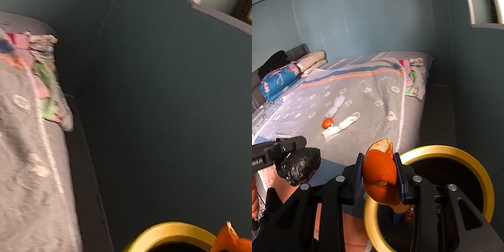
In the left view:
Of the bin at x=155, y=245 and pixel x=85, y=25, is the latter farther from the camera? (yes/no)
yes
in the picture how much farther away pixel x=189, y=95 is than pixel x=242, y=173
Use centimetres. Round it. Use a full sentence.
The camera's distance to pixel x=189, y=95 is greater than its distance to pixel x=242, y=173 by 23 centimeters.
Compare the depth of pixel x=246, y=178 and pixel x=144, y=152. Which is farther? Use a full sentence.
For pixel x=246, y=178 versus pixel x=144, y=152, the deeper object is pixel x=144, y=152.
Estimate the camera's range to pixel x=190, y=91. Use centimetres. Round it. Use a full sentence.
From where the picture was taken, pixel x=190, y=91 is about 79 centimeters away.
